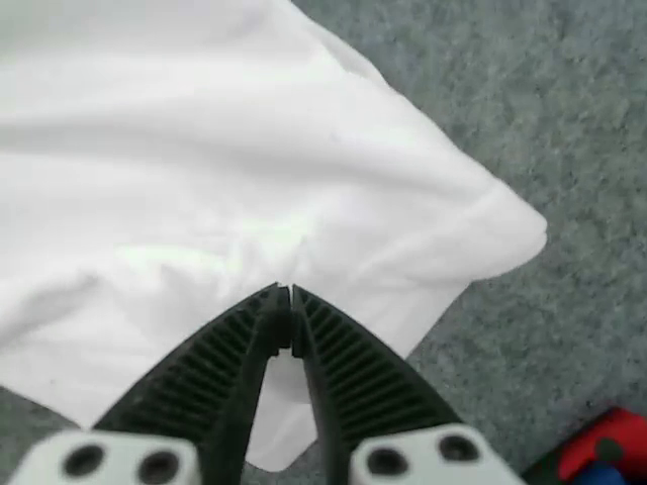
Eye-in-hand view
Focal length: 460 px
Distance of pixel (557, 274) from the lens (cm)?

Roughly 16.6 cm

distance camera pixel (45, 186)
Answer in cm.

Roughly 14.0 cm

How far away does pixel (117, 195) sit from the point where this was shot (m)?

Roughly 0.140 m

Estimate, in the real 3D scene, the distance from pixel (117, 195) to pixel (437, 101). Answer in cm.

Roughly 10.4 cm

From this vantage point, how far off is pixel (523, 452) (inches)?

Roughly 7.4 in

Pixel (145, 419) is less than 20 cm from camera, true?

Yes

